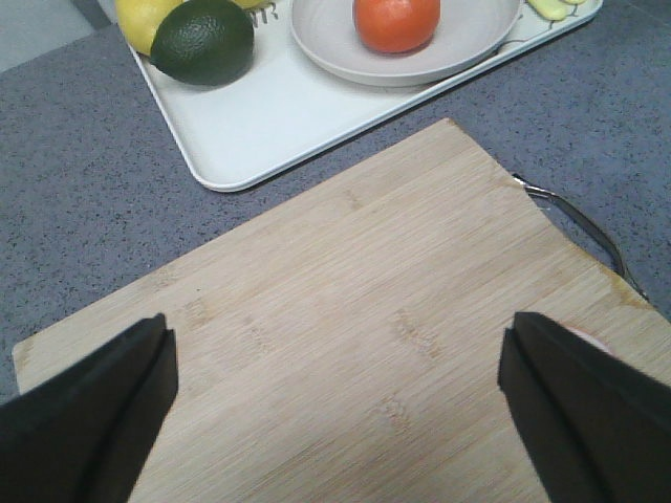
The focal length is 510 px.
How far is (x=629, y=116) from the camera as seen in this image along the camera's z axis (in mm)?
375

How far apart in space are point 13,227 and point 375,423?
31.3 cm

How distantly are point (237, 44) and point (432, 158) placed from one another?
0.190m

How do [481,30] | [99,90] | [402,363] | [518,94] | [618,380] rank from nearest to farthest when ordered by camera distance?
[618,380] → [402,363] → [518,94] → [481,30] → [99,90]

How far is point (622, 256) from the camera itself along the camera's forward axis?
31.1 cm

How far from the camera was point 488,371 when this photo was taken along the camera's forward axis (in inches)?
10.83

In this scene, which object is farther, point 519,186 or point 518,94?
point 518,94

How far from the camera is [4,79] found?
50.5 centimetres

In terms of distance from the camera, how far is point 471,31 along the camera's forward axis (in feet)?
1.468

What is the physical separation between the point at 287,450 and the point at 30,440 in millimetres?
218

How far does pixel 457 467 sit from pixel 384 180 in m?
0.184

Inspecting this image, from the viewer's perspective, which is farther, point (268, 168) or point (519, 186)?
point (268, 168)

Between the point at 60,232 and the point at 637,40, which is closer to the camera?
the point at 60,232

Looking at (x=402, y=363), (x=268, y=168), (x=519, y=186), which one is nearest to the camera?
(x=402, y=363)

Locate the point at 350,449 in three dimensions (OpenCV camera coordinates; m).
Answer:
(0.007, 0.112, 0.262)

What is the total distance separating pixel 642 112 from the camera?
0.376 meters

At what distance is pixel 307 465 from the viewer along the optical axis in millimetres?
260

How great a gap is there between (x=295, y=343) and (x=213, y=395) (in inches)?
2.07

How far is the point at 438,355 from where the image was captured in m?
0.283

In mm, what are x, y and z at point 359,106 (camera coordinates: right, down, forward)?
(18, -99, 417)

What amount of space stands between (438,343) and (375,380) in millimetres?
41

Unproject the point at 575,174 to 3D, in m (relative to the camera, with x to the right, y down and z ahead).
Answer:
(0.164, -0.037, 0.355)

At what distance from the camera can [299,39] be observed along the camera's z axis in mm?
434
